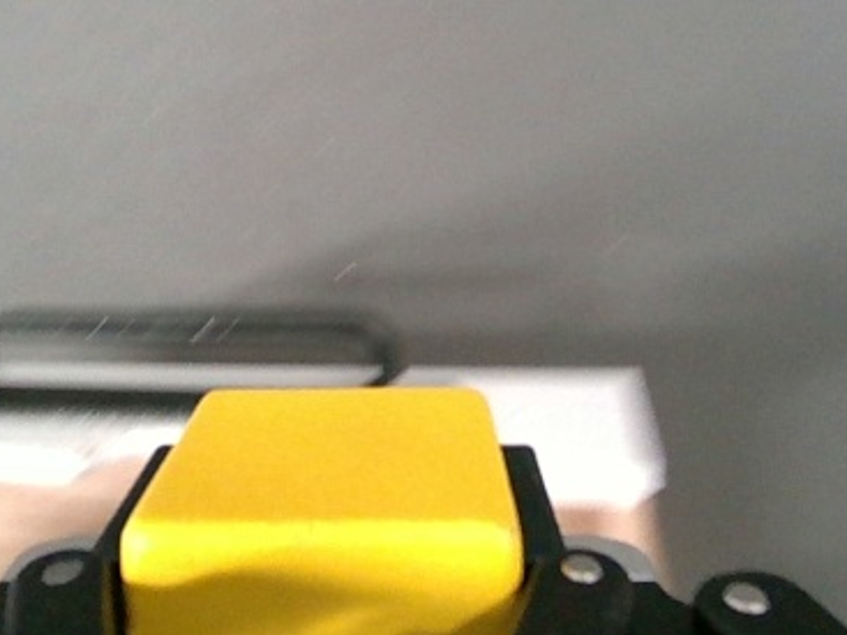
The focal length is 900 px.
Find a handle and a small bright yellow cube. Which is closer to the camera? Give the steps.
Handle: pixel (356, 329), depth ~ 45.8 cm
Small bright yellow cube: pixel (324, 536), depth ~ 10.5 cm
Comparison: 10.5 < 45.8
Answer: small bright yellow cube
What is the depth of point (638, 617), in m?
0.113
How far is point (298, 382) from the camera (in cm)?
39.6
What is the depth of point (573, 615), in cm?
10.5
